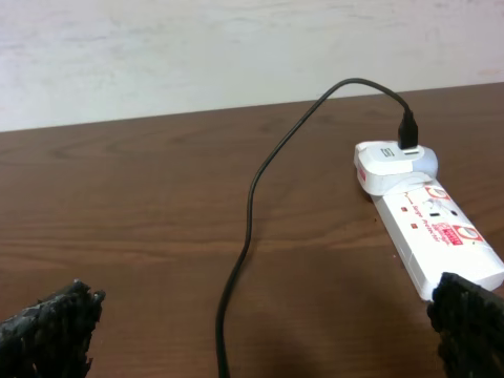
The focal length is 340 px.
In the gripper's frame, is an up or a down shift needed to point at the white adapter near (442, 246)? The gripper should go down.
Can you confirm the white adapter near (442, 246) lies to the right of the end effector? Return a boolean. True
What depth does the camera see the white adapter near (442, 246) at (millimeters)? 266 mm or so.
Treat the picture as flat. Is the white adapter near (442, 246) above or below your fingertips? The white adapter near (442, 246) appears above the fingertips in the picture.
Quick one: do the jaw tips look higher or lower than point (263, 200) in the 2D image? The jaw tips are lower in the 2D image.
